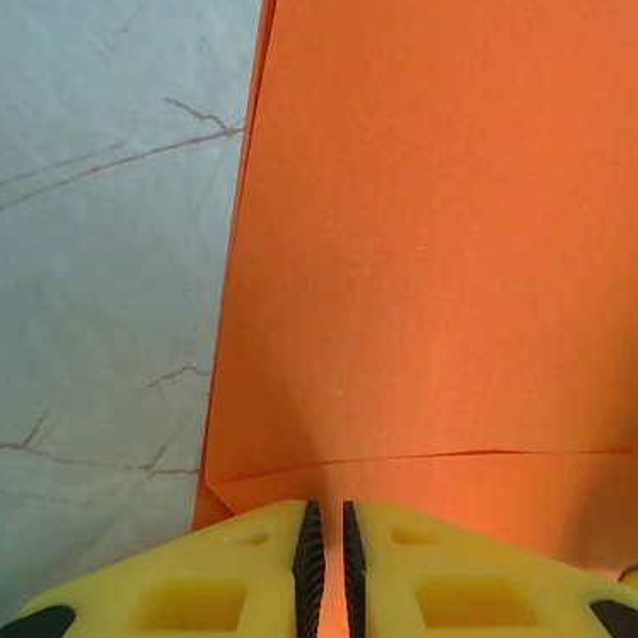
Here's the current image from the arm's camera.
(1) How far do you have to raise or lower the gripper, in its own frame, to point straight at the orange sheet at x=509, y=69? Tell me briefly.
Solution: Shift 5.7 centimeters up.
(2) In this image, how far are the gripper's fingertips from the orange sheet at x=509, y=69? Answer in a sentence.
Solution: The Euclidean distance from the gripper fingertips to the orange sheet at x=509, y=69 is 7.2 centimeters.
